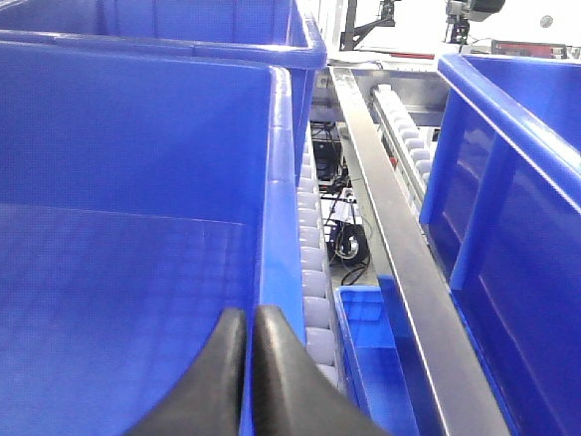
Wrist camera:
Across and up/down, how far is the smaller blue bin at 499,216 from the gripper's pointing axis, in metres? Right 0.177 m; down 0.054 m.
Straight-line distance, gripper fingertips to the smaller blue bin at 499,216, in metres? Roughly 0.286 m.
